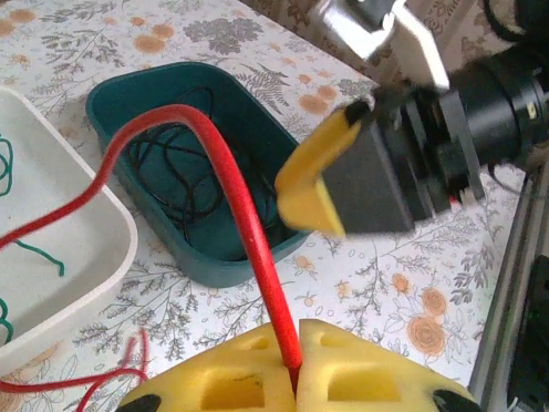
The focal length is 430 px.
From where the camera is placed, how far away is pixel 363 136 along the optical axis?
19.8 centimetres

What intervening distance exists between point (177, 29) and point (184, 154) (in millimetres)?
250

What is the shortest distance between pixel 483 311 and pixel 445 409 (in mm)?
445

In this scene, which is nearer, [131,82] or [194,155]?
[131,82]

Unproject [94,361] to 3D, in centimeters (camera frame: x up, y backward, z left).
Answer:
(-11.7, -33.3, 13.5)

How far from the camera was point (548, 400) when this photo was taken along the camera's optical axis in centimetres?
39.6

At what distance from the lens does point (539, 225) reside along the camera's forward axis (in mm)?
557

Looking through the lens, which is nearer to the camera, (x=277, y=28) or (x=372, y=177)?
(x=372, y=177)

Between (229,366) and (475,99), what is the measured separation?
0.196m

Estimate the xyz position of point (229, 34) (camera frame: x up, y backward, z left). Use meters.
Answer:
(0.259, -0.643, 0.068)

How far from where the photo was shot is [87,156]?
1.461ft

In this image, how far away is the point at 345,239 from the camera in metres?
0.463

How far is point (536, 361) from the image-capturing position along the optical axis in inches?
16.45

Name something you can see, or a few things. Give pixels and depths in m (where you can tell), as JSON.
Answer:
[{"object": "white tray", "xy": [96, 210], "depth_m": 0.367}, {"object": "teal tray", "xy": [127, 95], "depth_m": 0.447}, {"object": "red cable", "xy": [246, 207]}]

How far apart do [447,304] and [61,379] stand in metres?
0.357

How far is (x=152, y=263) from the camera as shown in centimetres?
39.2

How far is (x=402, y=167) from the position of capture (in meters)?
0.204

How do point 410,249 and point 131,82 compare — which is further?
point 410,249
